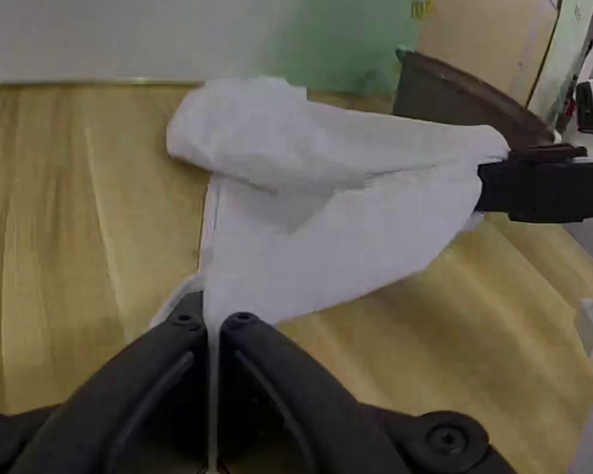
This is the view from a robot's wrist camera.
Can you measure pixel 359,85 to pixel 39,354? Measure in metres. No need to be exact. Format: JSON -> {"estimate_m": 0.88}
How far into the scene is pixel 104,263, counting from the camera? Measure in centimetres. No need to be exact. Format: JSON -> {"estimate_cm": 23}
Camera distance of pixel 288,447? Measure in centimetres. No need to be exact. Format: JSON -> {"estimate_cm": 7}
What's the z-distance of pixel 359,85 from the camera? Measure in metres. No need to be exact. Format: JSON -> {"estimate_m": 0.83}
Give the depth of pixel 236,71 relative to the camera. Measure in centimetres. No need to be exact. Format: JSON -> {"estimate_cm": 59}
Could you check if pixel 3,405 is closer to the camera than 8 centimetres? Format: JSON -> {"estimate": false}
